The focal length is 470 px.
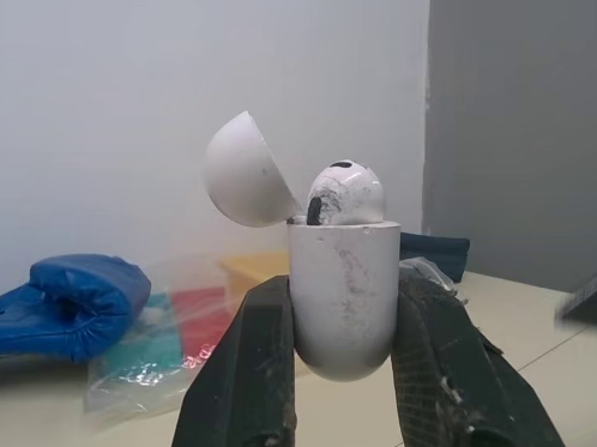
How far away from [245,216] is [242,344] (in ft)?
0.101

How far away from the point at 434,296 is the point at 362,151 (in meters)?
0.799

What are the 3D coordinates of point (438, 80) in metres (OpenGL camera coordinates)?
(0.273, 0.277, -0.930)

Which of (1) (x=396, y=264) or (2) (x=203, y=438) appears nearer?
(2) (x=203, y=438)

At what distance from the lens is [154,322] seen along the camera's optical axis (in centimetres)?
48.9

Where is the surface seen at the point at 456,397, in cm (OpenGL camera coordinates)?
(2.1, -2.3, -6.0)

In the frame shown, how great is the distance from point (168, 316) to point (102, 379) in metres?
0.104

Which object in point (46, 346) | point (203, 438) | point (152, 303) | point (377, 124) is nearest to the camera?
point (203, 438)

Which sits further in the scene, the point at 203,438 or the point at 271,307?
the point at 271,307

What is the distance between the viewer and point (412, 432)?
0.073m

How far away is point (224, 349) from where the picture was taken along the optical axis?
0.072 meters

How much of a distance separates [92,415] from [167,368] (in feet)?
0.230

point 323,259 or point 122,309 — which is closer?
point 323,259

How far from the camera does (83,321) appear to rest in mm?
426

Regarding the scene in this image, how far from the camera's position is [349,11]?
808 millimetres

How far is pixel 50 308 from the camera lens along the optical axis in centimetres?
44.8

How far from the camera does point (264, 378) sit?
0.064m

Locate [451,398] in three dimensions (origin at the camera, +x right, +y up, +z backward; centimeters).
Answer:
(2.0, -2.3, -6.0)

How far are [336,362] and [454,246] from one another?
72.3 cm

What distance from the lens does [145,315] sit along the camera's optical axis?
508 millimetres

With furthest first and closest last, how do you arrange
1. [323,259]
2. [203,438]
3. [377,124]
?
[377,124] → [323,259] → [203,438]

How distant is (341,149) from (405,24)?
0.914 feet

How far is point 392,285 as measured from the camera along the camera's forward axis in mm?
83
